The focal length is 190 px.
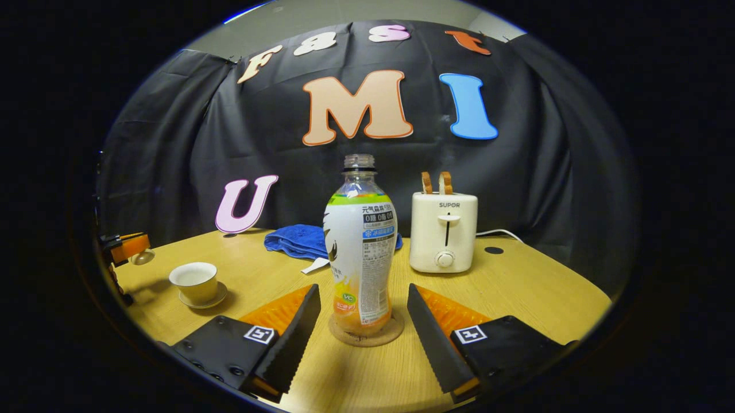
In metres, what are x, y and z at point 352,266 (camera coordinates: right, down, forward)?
(-0.011, 0.048, 0.136)

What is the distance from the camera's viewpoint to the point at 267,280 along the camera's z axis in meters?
0.323

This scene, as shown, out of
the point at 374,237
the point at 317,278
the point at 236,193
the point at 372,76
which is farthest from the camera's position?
the point at 236,193

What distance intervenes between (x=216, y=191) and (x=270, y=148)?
0.398 metres

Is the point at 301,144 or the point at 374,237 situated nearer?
the point at 374,237

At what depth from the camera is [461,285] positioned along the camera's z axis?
287 mm

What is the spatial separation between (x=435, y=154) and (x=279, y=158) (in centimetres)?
63.5

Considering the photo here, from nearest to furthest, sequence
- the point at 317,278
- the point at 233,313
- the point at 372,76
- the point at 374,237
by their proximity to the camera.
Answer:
the point at 374,237
the point at 233,313
the point at 317,278
the point at 372,76

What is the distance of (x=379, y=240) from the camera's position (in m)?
0.134

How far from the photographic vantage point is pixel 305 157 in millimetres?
682

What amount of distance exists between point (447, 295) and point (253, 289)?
13.95 inches

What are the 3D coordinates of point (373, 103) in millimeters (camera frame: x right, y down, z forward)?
(22, -425, 541)

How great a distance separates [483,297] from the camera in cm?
23.4

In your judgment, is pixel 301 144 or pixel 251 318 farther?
pixel 301 144

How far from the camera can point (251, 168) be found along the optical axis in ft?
2.515

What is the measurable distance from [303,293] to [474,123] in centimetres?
70.3

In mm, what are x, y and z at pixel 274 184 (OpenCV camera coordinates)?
(-428, -140, 766)

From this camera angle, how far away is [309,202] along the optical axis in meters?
0.745

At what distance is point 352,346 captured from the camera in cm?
16.4

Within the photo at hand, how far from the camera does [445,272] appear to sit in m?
0.325

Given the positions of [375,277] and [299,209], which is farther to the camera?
[299,209]

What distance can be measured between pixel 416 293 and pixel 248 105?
1.112 m

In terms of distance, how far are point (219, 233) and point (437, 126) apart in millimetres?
998
